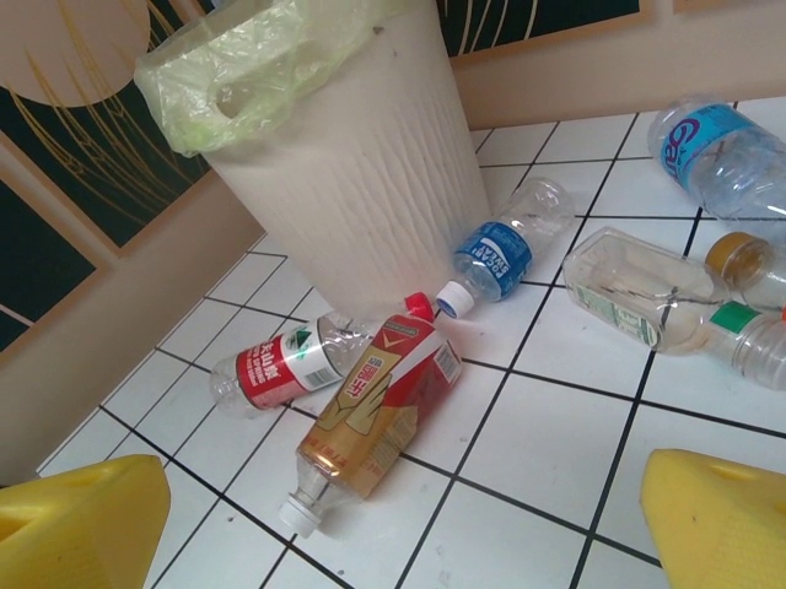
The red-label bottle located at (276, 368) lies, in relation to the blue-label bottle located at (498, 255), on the left side of it in the image.
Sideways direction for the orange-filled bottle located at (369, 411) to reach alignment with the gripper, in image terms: right.
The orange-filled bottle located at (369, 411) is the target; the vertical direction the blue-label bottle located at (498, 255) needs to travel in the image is down.
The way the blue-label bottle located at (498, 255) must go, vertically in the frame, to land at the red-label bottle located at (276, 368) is down.
